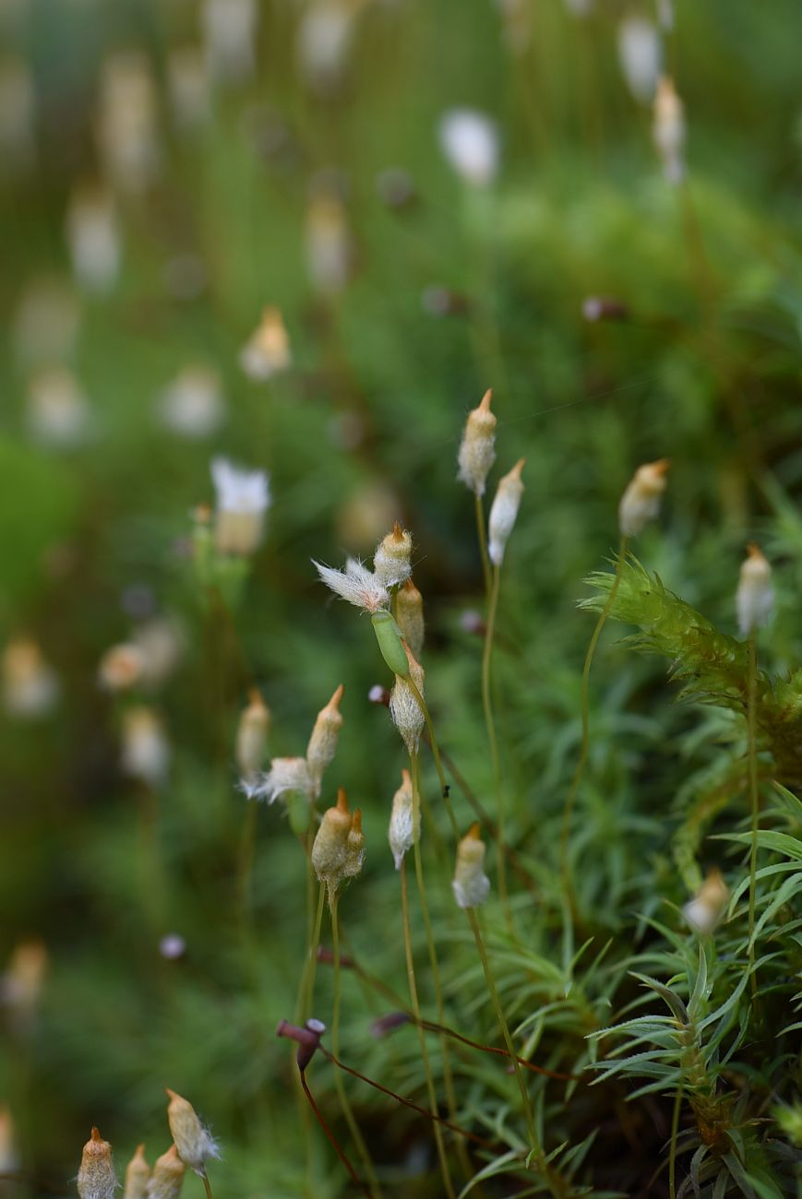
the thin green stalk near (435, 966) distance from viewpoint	3 in.
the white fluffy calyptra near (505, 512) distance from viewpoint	3 in.
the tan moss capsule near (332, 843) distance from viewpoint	3 in.
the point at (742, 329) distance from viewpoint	4 in.
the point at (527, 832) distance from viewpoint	4 in.
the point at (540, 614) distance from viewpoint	4 in.
